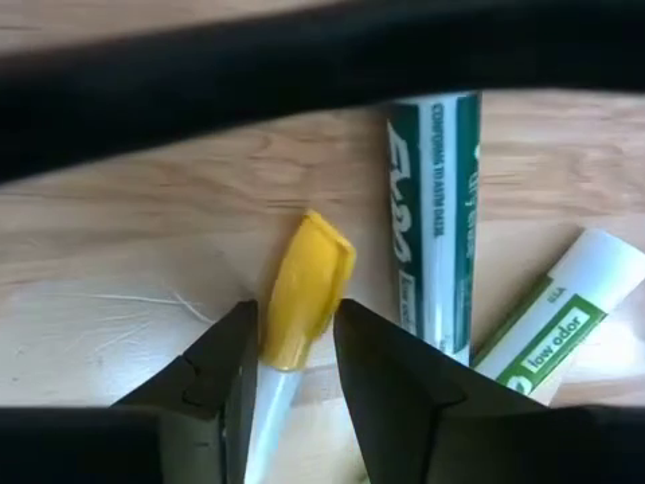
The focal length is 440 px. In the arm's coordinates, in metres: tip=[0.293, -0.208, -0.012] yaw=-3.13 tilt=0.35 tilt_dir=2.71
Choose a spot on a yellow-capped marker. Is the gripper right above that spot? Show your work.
Yellow-capped marker: pixel (300, 299)
Spot straight below the gripper: (299, 321)
Offset right in the picture ≈ -0.003 m
Offset up in the picture ≈ 0.010 m
Picture right, in the arm's axes = (cos(yaw), sin(yaw)) = (cos(-3.13), sin(-3.13)) = (-1.000, -0.012)
Picture up, in the arm's axes = (-sin(yaw), cos(yaw)) = (0.012, -1.000)
Move = offset right × picture right + offset up × picture up = -0.003 × (-1.000, -0.012) + 0.010 × (0.012, -1.000) = (0.003, -0.010) m
Target = tip + move = (0.293, -0.208) + (0.003, -0.010) = (0.296, -0.218) m
Length of the move = √(0.003² + (-0.010)²) = 0.010 m
Lined up (within 0.02 m)? 0.010 < 0.02, so yes
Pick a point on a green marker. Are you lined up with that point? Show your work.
Green marker: pixel (430, 202)
Spot straight below the gripper: (299, 321)
Offset right in the picture ≈ 0.022 m
Offset up in the picture ≈ 0.034 m
Picture right, in the arm's axes = (cos(yaw), sin(yaw)) = (cos(-3.13), sin(-3.13)) = (-1.000, -0.012)
Picture up, in the arm's axes = (-sin(yaw), cos(yaw)) = (0.012, -1.000)
Move = offset right × picture right + offset up × picture up = 0.022 × (-1.000, -0.012) + 0.034 × (0.012, -1.000) = (-0.022, -0.034) m
Target = tip + move = (0.293, -0.208) + (-0.022, -0.034) = (0.271, -0.242) m
Length of the move = √((-0.022)² + (-0.034)²) = 0.040 m
Lined up (within 0.02 m)? 0.040 ≥ 0.02, so no
